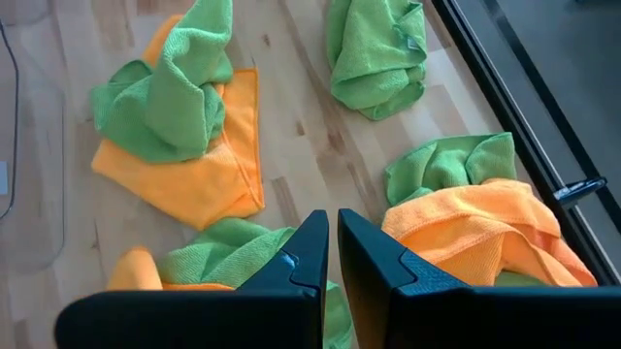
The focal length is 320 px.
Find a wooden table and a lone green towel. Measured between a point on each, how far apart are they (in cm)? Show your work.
Wooden table: at (310, 145), depth ≈ 40.5 cm
Lone green towel: at (374, 53), depth ≈ 40.2 cm
Difference across the image ≈ 14.3 cm
Depth difference = 40.5 − 40.2 = 0.3 cm
Straight-line distance = √(difference across the image² + depth difference²) = √(14.3² + 0.3²) = 14.3 cm
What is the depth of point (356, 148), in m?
0.410
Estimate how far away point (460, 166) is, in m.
0.402
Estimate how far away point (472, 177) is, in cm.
40.2
